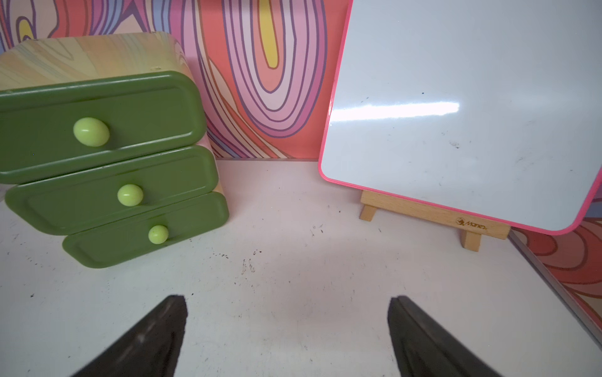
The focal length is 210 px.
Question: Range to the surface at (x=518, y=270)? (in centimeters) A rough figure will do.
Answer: 30 cm.

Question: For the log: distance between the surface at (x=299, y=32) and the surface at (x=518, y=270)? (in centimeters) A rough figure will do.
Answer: That's roughly 49 cm.

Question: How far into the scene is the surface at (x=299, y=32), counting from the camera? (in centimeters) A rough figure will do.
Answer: That's 38 cm.

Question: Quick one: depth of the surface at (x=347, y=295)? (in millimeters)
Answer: Depth: 280 mm.

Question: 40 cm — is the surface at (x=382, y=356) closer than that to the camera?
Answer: yes

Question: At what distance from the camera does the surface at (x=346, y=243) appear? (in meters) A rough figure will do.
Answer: It's about 0.33 m away.

